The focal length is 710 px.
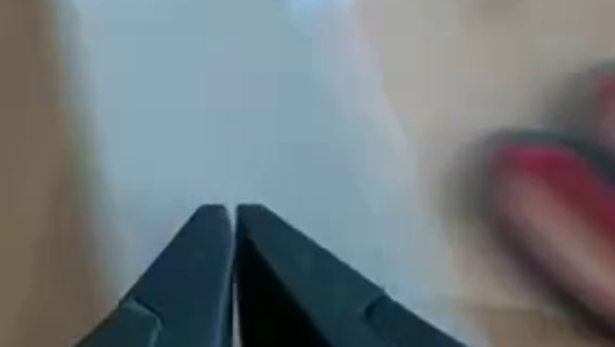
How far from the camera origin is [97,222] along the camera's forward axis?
0.16m

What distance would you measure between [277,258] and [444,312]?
0.09 m

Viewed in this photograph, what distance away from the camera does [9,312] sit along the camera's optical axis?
0.497 feet

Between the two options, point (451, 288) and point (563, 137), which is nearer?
point (451, 288)

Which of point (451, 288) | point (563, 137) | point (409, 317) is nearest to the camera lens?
point (409, 317)

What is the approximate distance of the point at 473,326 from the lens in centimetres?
17.0

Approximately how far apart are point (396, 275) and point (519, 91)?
0.06 metres

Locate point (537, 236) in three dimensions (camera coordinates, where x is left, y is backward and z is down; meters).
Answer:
(-0.050, -0.173, 0.014)

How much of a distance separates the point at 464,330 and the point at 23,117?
11.5cm

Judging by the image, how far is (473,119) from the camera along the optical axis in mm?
192

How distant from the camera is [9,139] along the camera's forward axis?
0.549ft

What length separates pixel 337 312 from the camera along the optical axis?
7.4 centimetres

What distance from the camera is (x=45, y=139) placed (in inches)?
6.65

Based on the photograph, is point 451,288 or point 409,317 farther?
point 451,288

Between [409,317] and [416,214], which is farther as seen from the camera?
[416,214]

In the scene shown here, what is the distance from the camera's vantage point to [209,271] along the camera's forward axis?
81 millimetres

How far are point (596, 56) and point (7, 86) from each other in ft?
0.52

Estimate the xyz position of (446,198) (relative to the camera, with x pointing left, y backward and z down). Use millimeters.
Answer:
(-32, -182, 6)

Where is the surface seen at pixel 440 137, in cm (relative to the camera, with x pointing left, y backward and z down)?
(-3.2, -18.9, -0.9)

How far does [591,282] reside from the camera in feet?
0.57

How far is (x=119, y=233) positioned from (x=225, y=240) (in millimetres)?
77

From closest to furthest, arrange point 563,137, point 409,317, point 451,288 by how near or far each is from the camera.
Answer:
point 409,317, point 451,288, point 563,137

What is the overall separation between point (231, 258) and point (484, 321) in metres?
0.10
